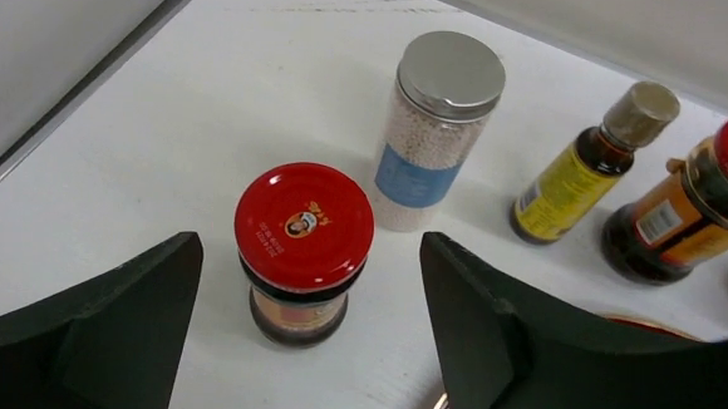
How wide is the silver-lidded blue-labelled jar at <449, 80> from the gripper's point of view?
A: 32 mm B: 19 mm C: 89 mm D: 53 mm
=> D
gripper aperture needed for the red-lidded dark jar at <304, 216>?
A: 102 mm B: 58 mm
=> B
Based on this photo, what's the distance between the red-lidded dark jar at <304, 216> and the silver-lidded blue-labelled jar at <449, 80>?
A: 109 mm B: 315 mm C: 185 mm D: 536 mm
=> A
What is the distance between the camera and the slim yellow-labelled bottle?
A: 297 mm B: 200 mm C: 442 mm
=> A
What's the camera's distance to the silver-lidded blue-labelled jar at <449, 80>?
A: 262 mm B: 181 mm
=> A
